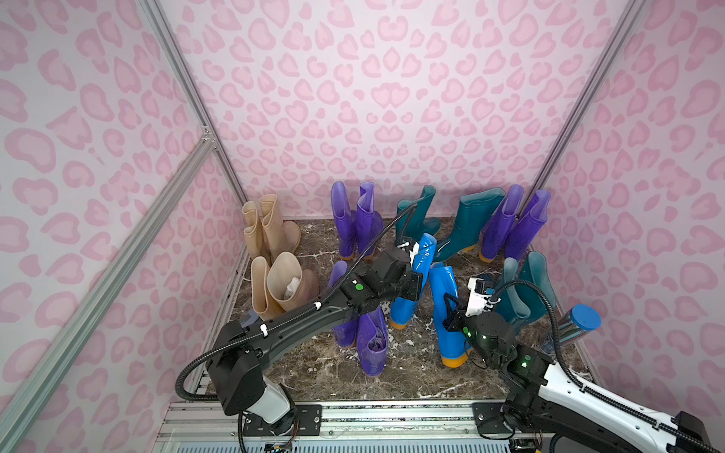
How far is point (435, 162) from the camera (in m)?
1.073
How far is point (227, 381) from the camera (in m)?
0.443
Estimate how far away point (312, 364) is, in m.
0.848
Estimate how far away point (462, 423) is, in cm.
74.9
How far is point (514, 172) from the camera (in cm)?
110.5
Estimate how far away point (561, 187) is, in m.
1.031
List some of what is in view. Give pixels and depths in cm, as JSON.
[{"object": "beige rain boot", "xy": [249, 209], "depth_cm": 90.1}, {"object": "beige rain boot lying", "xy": [258, 263], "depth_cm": 77.7}, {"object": "left back aluminium post", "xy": [233, 197], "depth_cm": 113.4}, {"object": "aluminium front rail", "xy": [444, 426], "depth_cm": 74.1}]
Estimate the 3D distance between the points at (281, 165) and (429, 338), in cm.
81.8
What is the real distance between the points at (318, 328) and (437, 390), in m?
0.491
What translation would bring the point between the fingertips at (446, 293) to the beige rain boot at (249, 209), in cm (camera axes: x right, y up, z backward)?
-59.2, 24.3, -13.8
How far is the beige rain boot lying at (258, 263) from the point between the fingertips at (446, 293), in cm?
51.9
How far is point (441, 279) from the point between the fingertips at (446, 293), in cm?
4.6
